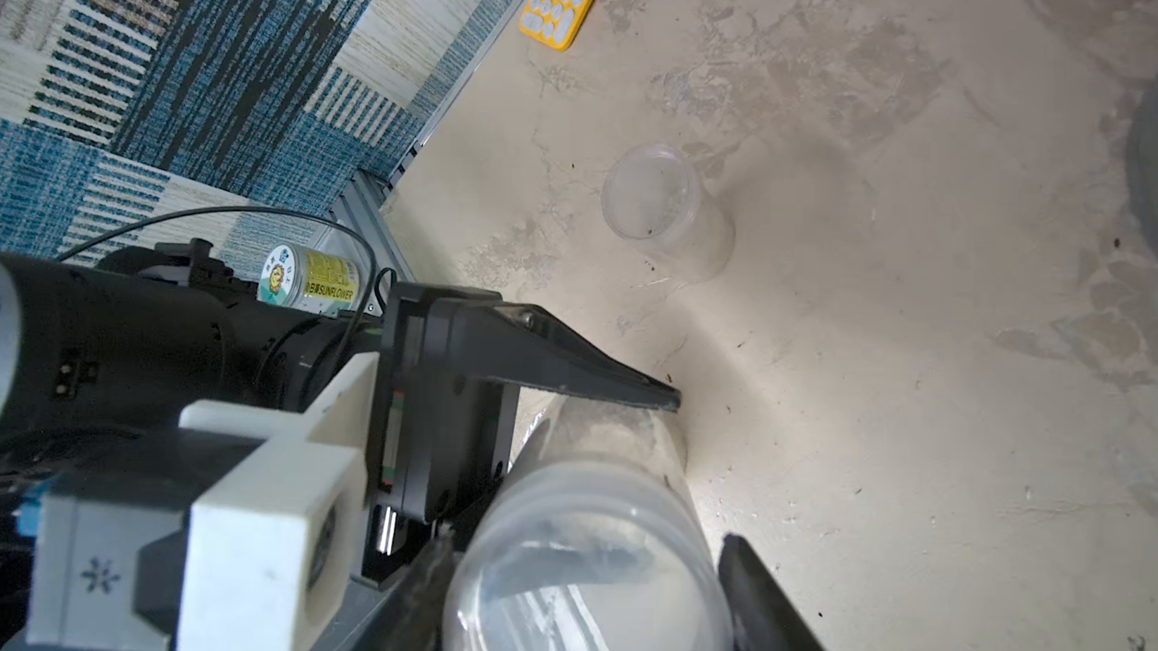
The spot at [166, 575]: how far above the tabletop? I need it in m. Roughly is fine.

Its height is 0.36 m.

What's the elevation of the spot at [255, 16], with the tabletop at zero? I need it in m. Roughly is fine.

Its height is 0.19 m.

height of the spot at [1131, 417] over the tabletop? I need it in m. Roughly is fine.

Its height is 0.00 m.

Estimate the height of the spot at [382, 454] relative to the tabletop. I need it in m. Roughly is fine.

Its height is 0.29 m.

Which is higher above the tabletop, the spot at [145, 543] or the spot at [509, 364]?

It's the spot at [145, 543].

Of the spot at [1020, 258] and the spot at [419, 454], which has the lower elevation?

The spot at [1020, 258] is lower.

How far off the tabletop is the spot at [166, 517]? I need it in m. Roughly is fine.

It's 0.36 m up.

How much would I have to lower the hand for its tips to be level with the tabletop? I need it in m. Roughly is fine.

The drop is 0.31 m.

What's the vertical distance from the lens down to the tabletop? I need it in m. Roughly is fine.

It's 0.40 m up.

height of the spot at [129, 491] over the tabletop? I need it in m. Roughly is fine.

It's 0.36 m up.

